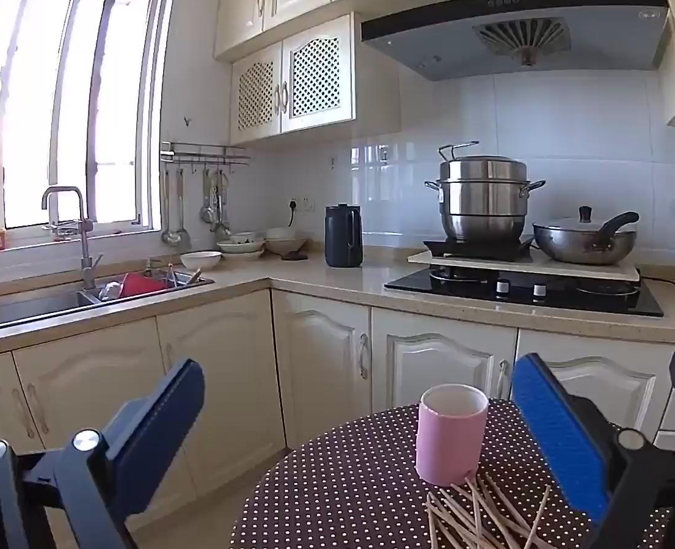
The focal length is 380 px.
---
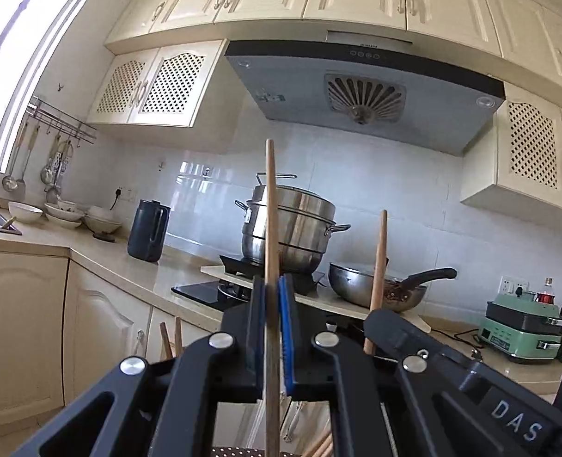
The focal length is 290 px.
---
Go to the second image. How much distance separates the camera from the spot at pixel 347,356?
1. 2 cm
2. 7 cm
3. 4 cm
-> 2.
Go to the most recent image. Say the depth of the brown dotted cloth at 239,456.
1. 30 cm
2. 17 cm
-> 1.
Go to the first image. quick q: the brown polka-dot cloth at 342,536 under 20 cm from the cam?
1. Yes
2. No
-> 2.
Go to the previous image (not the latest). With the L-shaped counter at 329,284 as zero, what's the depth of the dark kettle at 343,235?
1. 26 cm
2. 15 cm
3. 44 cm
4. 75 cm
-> 1.
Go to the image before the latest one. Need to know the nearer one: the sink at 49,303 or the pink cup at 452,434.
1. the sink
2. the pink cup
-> 2.
